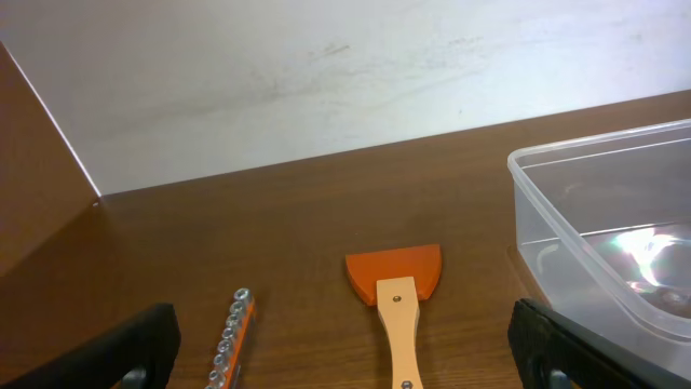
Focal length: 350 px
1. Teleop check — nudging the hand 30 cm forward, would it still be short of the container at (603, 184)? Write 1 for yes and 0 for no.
0
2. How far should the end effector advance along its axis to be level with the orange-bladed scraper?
The approach depth from the fingertips to the orange-bladed scraper is about 19.4 cm.
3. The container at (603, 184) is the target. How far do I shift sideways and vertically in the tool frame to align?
The alignment correction needed for the container at (603, 184) in the gripper's own frame is 22.4 cm to the right and 5.3 cm down.
